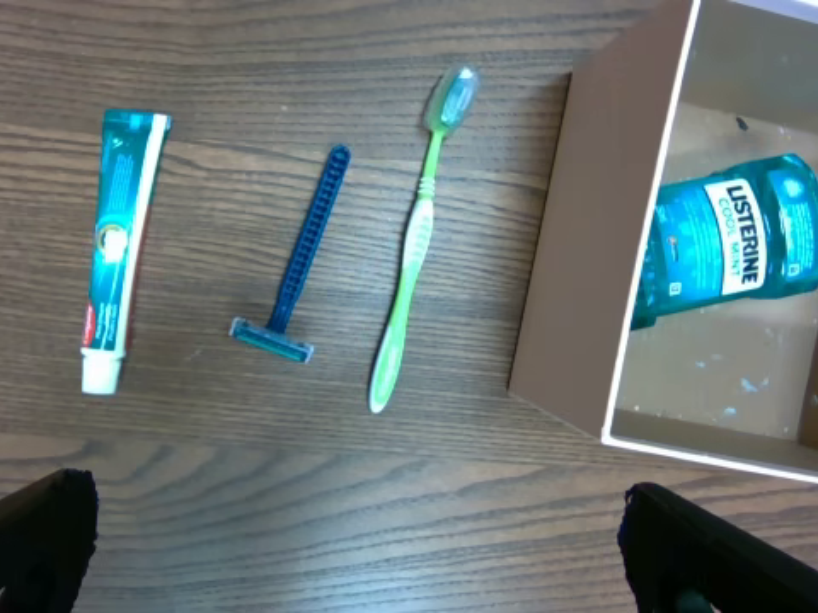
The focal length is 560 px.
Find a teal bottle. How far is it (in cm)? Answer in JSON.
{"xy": [750, 227], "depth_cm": 27.7}
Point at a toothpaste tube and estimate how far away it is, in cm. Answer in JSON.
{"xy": [133, 142], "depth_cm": 27.9}
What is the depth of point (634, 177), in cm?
21.4
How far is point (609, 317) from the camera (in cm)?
21.3
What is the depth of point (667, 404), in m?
0.318
